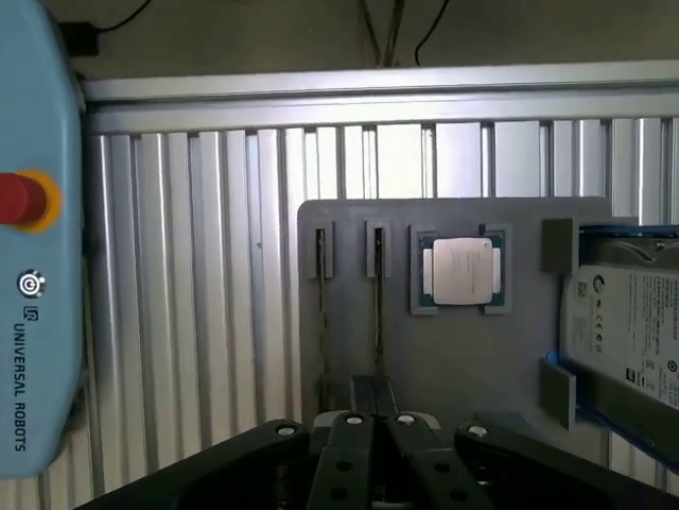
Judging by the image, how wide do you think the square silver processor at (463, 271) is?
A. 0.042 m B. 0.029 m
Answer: A. 0.042 m
